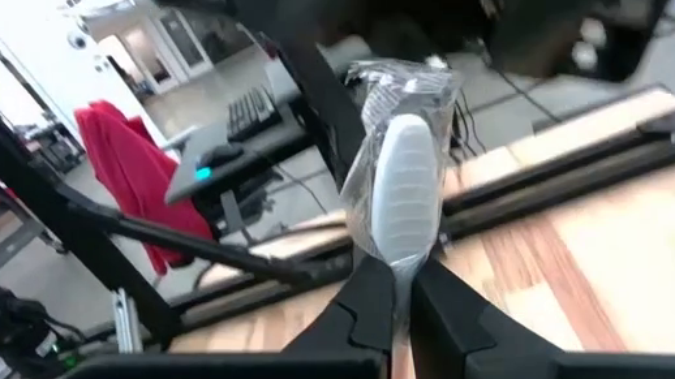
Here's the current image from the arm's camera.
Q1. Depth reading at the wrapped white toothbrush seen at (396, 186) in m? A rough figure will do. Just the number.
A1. 0.09

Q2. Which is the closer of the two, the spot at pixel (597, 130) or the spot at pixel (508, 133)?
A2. spot at pixel (597, 130)

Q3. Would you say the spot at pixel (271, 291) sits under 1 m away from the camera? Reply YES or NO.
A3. YES.

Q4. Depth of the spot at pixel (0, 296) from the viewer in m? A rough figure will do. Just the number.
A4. 0.65

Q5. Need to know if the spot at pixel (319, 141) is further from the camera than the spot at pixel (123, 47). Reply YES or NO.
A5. NO.

